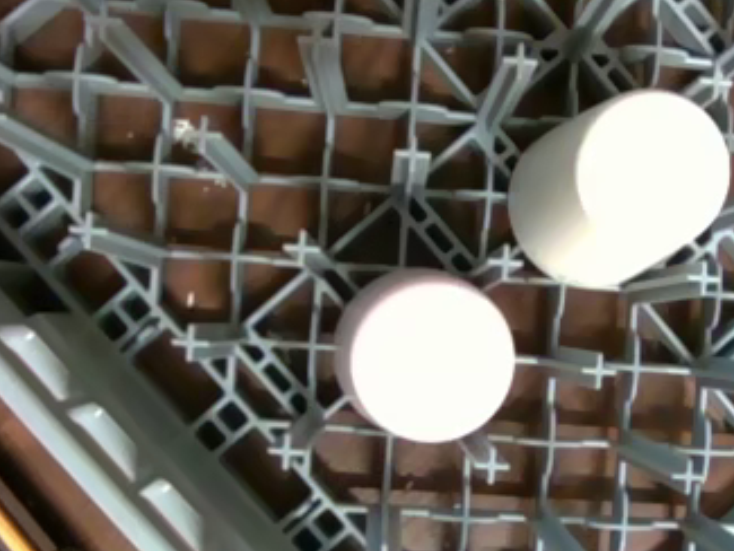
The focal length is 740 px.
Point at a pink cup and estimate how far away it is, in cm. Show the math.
Pixel: (427, 355)
Edges: (402, 440), (449, 277)
Size in pixels = √((449 - 402)² + (440 - 277)²) = 170 px
Actual size ≈ 5.9 cm
Depth = focal length · actual size / size in pixels = 740 · 5.9 / 170 = 25.7 cm
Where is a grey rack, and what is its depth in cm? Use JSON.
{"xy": [68, 278], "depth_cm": 33.8}
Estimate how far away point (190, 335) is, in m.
0.33
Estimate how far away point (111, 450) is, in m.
0.27
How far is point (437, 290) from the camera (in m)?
0.25
